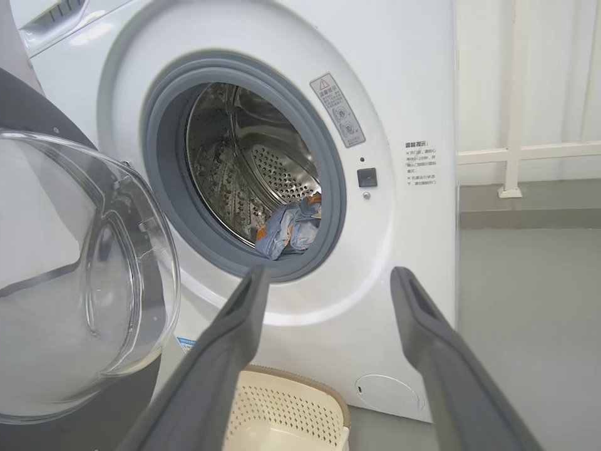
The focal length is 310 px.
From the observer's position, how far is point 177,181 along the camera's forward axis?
54.8 cm

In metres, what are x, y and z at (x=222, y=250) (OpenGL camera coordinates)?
(-0.142, -0.045, -0.562)

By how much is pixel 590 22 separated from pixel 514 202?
56.9 centimetres

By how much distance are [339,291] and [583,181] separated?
1.21 metres

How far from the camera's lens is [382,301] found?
412mm

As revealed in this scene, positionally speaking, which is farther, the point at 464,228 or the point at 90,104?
the point at 464,228

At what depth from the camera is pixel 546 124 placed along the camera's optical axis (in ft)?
3.33

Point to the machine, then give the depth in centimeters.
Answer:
(409, 76), 28.7 centimeters

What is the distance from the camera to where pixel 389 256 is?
377 millimetres

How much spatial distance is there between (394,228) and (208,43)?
12.10 inches

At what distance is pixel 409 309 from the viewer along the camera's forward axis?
81 millimetres

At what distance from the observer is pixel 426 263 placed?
360 mm

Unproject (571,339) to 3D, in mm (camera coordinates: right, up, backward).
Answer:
(586, -244, -592)

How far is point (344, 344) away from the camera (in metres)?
0.48

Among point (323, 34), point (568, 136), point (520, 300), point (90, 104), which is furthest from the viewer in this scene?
point (568, 136)

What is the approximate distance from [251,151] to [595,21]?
1.09 metres

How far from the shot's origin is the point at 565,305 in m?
0.68

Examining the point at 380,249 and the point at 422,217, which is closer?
the point at 422,217
